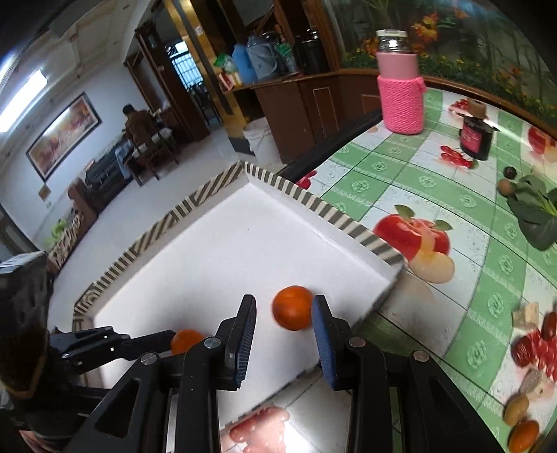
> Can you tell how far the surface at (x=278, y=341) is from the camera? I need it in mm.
About 154 millimeters.
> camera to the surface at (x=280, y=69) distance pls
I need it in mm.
About 1052 millimeters.
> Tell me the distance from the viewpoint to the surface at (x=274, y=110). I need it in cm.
About 129.8 centimeters.
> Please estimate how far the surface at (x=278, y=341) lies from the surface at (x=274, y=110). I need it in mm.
About 1549 millimeters.
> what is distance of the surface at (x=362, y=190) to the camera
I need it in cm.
About 23.4 centimeters.
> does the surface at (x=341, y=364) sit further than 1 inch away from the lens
Yes.
